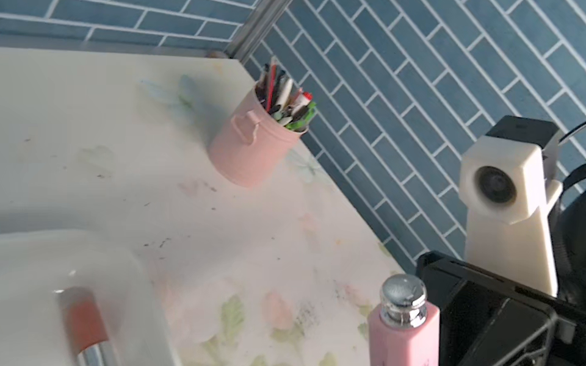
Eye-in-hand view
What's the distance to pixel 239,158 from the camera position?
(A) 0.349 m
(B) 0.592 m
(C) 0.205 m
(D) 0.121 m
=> B
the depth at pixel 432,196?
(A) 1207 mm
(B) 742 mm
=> B
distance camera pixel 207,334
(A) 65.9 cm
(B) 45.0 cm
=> B
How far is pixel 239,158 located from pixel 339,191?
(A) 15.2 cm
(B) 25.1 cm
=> B
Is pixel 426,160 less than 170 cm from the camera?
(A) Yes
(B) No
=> A
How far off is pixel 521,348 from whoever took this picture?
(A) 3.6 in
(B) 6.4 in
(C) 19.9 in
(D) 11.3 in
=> B
